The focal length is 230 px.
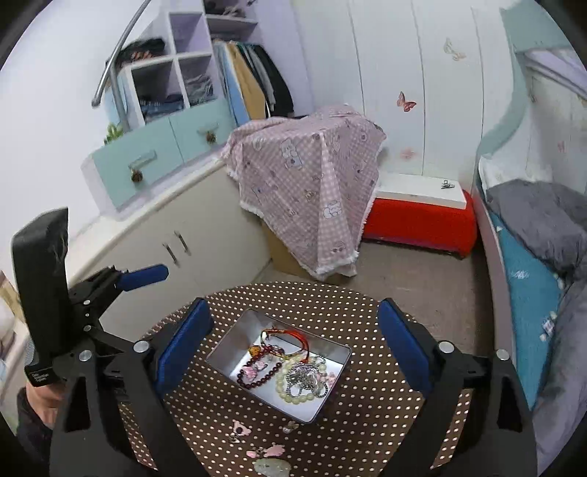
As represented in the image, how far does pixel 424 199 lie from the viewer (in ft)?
3.619

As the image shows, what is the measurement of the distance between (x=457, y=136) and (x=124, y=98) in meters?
1.731

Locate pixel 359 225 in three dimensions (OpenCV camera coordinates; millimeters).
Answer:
(361, -77, 1186)

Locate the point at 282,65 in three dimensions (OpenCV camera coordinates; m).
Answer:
(-0.064, -1.128, 1.151)

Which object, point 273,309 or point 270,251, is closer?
point 273,309

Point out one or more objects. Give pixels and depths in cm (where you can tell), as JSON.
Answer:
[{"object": "pale green bead bracelet", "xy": [281, 385]}, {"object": "silver tin box", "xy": [293, 408], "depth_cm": 21.8}, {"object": "round brown polka-dot table", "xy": [367, 433]}, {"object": "grey duvet", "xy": [539, 220]}, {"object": "silver chain", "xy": [303, 378]}, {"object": "dark red bead bracelet", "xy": [257, 376]}]

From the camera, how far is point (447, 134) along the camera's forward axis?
1.043m

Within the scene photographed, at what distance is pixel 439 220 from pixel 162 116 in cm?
147.1

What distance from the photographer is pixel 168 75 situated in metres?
0.723

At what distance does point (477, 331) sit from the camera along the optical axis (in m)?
0.770

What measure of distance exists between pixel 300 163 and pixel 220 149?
0.441 meters

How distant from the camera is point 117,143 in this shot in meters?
0.589

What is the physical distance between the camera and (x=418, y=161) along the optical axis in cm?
125.3

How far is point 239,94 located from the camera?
0.965 meters

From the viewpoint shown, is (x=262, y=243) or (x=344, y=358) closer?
(x=344, y=358)

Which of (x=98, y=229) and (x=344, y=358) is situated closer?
(x=344, y=358)

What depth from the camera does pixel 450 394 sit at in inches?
1.72

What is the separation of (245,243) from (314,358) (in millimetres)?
976
